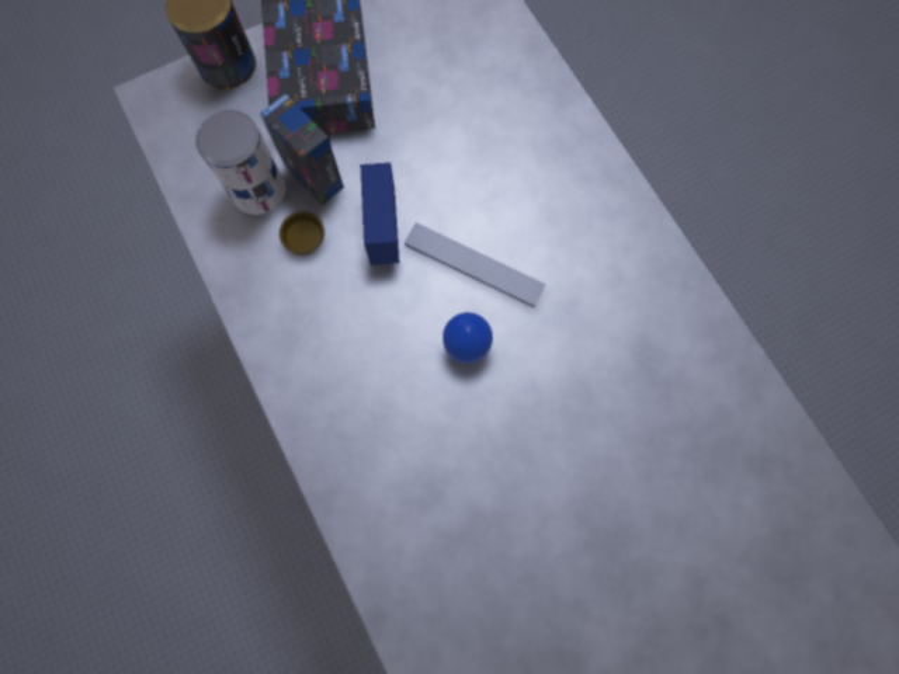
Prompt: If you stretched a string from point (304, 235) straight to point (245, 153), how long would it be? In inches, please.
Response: about 5.1 inches

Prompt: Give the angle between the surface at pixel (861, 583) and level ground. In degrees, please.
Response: about 0°

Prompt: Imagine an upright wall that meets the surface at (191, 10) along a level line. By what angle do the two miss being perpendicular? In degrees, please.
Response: about 0°

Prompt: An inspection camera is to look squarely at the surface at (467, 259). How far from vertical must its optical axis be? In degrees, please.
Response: about 0°

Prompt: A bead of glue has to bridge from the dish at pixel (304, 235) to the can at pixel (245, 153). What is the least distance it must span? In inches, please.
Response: about 0.9 inches

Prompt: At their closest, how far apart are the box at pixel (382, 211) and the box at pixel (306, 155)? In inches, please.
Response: about 1.1 inches

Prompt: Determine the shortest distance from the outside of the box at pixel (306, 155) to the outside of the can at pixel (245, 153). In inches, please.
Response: about 0.4 inches

